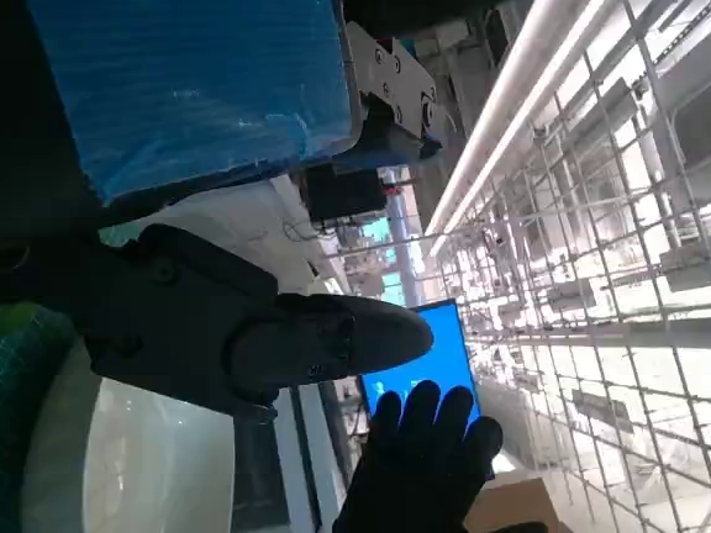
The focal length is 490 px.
Seen from the camera, of the spot at pixel (253, 231) and the spot at pixel (449, 346) the further one is the spot at pixel (253, 231).
Seen from the camera, the spot at pixel (328, 193) lies at a depth of 2.41 m.
Depth-wise, of the spot at pixel (31, 406) and the spot at pixel (64, 515), the nearer is the spot at pixel (64, 515).
The distance between the camera and the spot at pixel (64, 420) comes out to 0.28 m.
The spot at pixel (328, 193) and the spot at pixel (64, 420) sit about 2.18 m from each other.
Going straight from the spot at pixel (119, 423) to the spot at pixel (64, 515) covers 0.16 m.
